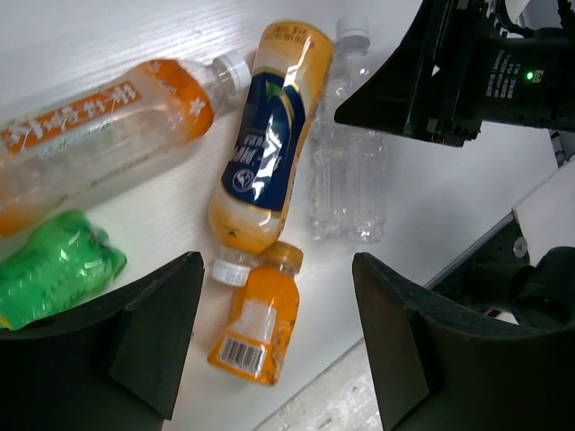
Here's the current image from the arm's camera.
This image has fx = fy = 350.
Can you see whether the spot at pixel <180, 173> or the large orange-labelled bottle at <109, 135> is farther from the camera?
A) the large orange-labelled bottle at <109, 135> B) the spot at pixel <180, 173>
B
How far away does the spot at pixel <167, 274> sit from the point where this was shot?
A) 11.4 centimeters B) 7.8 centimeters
A
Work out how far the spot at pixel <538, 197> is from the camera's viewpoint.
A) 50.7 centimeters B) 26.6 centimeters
A
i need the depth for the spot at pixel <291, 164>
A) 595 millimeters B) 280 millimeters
B
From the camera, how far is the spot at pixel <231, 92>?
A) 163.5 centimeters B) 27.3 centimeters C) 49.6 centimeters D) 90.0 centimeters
B
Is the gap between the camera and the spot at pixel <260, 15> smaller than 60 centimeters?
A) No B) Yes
B
